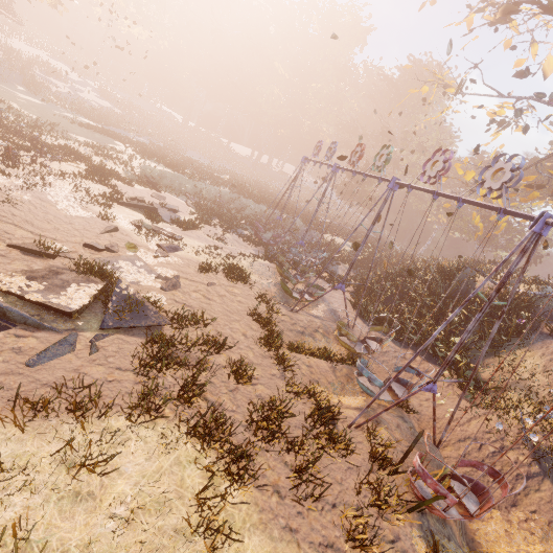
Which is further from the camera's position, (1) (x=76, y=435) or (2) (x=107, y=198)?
(2) (x=107, y=198)

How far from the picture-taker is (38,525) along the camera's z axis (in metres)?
4.00

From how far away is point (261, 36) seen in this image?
207 ft

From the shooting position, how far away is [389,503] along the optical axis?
21.0 feet

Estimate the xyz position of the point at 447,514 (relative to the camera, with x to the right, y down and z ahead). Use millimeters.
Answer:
(3568, 4971, 6850)

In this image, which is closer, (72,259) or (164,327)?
(164,327)

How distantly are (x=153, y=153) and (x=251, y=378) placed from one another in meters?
30.6

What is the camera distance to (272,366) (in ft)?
30.4

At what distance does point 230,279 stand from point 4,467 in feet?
33.0

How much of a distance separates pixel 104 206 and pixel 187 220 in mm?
4347

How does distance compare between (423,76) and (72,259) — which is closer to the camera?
(72,259)

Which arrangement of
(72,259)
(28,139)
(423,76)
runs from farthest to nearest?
1. (423,76)
2. (28,139)
3. (72,259)

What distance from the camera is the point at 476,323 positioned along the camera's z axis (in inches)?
302

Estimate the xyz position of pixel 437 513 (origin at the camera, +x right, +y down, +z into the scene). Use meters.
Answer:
(3.20, 4.73, 6.55)

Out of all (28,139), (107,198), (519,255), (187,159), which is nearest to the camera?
(519,255)

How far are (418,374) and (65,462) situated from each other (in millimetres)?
9636

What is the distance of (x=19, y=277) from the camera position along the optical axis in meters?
8.14

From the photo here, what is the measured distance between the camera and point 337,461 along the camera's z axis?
695cm

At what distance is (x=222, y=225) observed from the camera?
21.8m

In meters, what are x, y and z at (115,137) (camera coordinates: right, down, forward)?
(-15.42, -13.26, 32.34)

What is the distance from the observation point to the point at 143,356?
7.50 meters

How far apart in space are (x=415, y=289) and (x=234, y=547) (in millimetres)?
16483

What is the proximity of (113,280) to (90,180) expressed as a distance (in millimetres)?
11098
